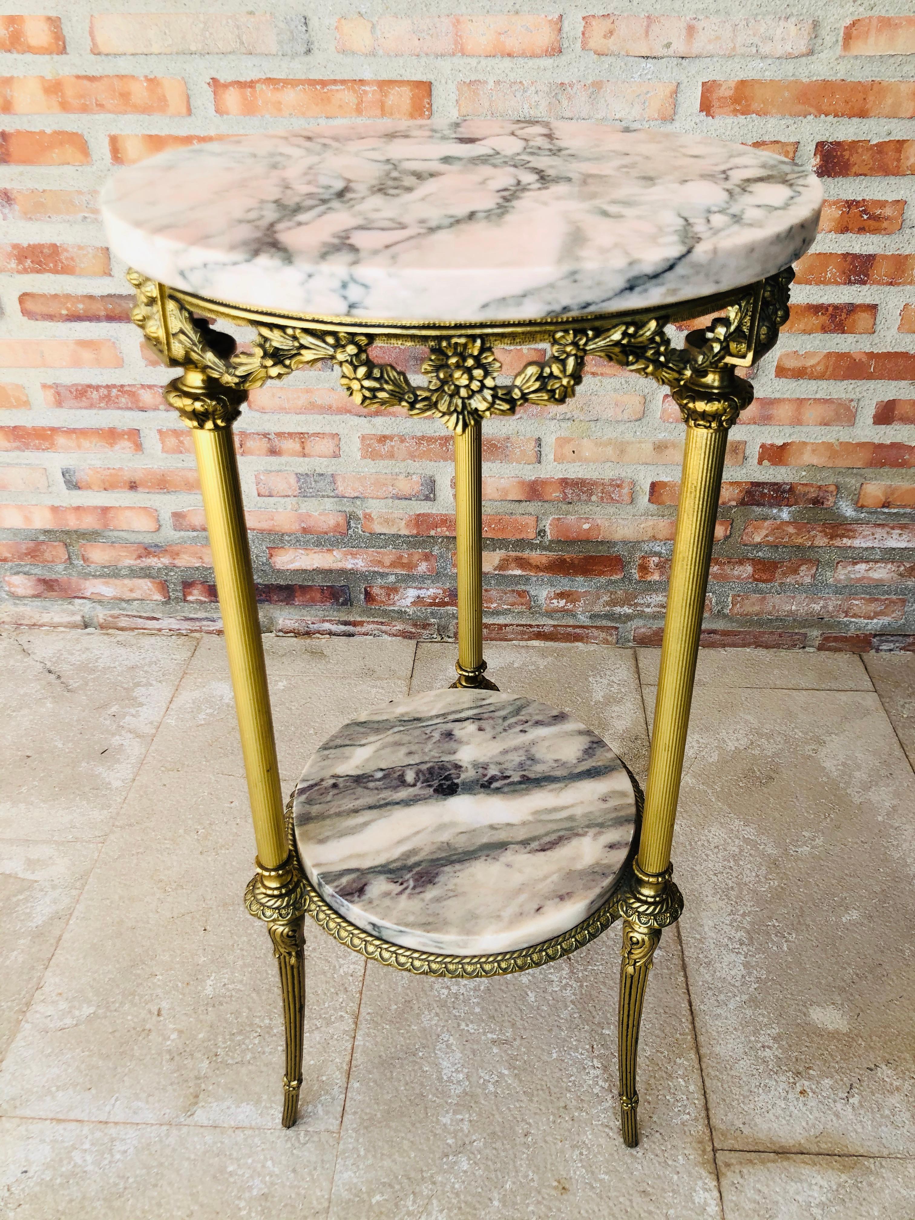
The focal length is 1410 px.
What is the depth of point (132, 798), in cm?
154.8
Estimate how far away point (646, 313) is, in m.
0.87
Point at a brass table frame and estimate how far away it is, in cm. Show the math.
Location: (464, 414)
Edges: (458, 322), (628, 1139)
Apparent size = √((628 - 458)² + (1139 - 322)²) = 834 px
True size ≈ 55.9 cm
Depth = focal length × true size / apparent size = 1410 × 55.9 / 834 = 94.5 cm
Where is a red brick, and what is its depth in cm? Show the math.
Location: (697, 37)
Edges: (582, 34), (811, 37)
Apparent size = √((811 - 582)² + (37 - 34)²) = 229 px
True size ≈ 22.9 cm
Depth = focal length × true size / apparent size = 1410 × 22.9 / 229 = 141.0 cm
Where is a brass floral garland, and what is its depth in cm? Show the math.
Location: (459, 360)
Edges: (166, 360), (771, 345)
Apparent size = √((771 - 166)² + (360 - 345)²) = 605 px
True size ≈ 38.0 cm
Depth = focal length × true size / apparent size = 1410 × 38.0 / 605 = 88.6 cm
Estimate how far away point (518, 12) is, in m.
1.42
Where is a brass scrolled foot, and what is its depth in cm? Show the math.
Location: (289, 957)
Edges: (289, 854), (294, 1123)
Apparent size = √((294 - 289)² + (1123 - 854)²) = 269 px
True size ≈ 21.5 cm
Depth = focal length × true size / apparent size = 1410 × 21.5 / 269 = 112.7 cm
